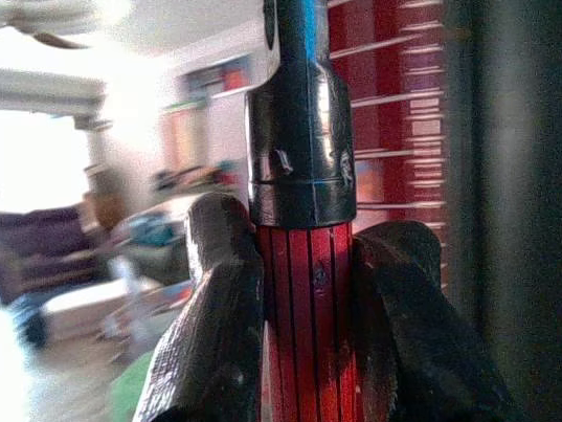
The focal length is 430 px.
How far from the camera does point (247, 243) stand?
8.6 centimetres

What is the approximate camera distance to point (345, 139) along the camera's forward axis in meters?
0.085

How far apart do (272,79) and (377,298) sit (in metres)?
0.044

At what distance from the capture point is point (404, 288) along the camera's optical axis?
7.1 centimetres

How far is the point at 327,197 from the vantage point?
0.266ft

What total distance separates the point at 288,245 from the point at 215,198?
3.6 cm

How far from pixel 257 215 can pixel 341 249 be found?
0.059 ft

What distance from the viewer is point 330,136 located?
0.266 ft

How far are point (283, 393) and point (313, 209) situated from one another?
4.2 centimetres

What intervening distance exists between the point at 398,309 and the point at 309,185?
0.028 m

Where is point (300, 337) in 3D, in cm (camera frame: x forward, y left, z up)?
(8.7, -0.4, -2.6)

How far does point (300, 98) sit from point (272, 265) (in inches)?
1.28

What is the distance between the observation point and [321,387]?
0.293 ft

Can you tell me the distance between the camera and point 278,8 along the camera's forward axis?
0.079m

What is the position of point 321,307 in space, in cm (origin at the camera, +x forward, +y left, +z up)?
(8.5, -0.8, -1.9)

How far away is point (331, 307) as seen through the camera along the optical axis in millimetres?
86

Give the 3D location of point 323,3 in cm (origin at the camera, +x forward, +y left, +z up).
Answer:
(8.2, -0.8, 3.9)

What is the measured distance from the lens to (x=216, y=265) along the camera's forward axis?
0.078m
